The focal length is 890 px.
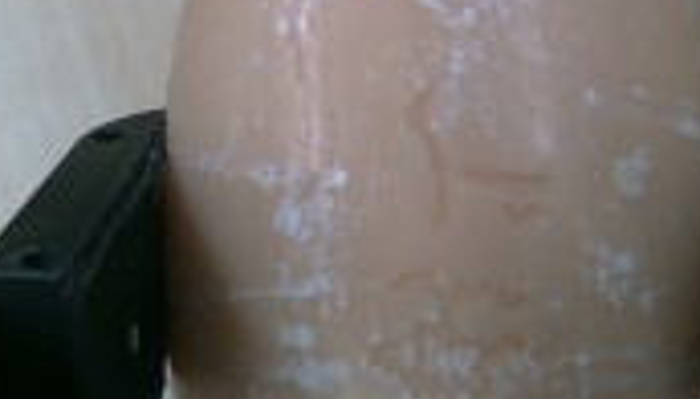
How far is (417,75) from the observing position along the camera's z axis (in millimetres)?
69

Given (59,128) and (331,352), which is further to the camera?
(59,128)

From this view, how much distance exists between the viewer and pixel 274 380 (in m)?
0.07

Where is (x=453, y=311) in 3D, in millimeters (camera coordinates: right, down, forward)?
(8, 9, 71)

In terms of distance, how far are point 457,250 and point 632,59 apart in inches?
0.83

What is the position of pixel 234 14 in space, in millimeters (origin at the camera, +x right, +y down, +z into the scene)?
(-10, -15, 73)

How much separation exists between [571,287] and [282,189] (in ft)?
0.08

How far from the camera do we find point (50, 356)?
0.07 meters

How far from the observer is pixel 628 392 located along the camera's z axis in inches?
2.91

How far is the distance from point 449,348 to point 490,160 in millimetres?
15

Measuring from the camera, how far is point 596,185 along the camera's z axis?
0.231 feet

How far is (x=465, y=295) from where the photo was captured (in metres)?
0.07

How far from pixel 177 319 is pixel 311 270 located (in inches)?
0.69

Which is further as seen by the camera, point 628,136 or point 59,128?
point 59,128

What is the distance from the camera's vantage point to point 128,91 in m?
0.18

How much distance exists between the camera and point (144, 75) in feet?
0.60

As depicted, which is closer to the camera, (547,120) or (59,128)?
(547,120)

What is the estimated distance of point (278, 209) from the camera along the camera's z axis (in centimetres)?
7.1

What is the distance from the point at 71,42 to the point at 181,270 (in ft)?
0.39

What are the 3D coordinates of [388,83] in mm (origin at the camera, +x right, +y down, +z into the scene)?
(3, -9, 69)
